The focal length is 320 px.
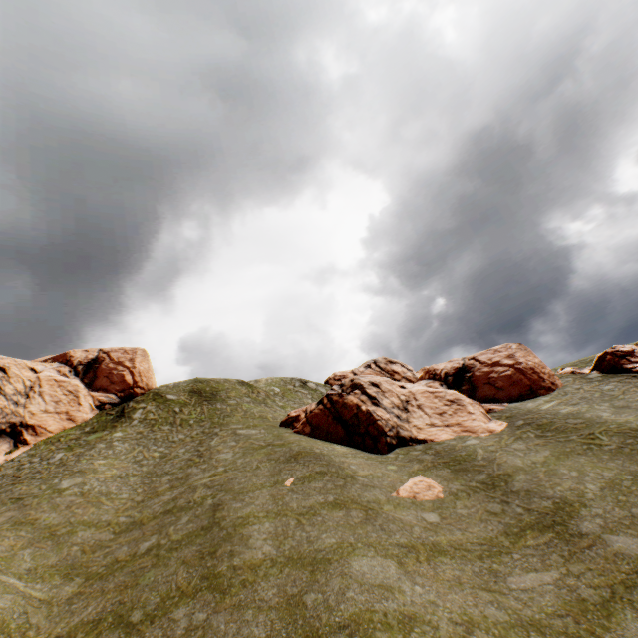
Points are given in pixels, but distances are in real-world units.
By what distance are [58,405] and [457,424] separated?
138 ft

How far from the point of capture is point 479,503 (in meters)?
14.9

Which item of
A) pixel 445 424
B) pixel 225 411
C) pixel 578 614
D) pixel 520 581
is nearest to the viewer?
pixel 578 614

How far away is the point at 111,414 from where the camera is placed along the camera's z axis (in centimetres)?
3662

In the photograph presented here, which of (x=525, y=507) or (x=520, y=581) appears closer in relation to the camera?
(x=520, y=581)

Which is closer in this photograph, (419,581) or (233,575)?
(419,581)

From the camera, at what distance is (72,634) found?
34.9 feet

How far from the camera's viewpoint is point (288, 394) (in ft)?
153

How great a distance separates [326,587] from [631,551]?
10.1 m

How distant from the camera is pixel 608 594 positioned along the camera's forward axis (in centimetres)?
949

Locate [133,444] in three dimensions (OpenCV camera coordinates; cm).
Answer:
(-1709, 1150, 2933)

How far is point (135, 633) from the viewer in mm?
10156

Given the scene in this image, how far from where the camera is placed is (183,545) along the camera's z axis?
45.9 ft

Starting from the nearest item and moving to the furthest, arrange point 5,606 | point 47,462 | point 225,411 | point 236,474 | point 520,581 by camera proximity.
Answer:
point 520,581, point 5,606, point 236,474, point 47,462, point 225,411

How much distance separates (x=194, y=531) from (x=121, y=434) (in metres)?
21.2

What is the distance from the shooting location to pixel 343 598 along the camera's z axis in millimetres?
9773

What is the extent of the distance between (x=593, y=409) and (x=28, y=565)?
32034mm

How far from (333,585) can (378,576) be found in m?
1.54

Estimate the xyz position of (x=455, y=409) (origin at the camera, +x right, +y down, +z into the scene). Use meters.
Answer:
(11.10, 7.36, 26.02)

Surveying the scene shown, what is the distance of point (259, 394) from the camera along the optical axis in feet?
142

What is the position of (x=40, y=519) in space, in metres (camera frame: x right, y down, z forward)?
(-15.08, 10.87, 17.27)

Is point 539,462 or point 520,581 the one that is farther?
point 539,462

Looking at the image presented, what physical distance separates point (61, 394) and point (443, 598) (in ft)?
143
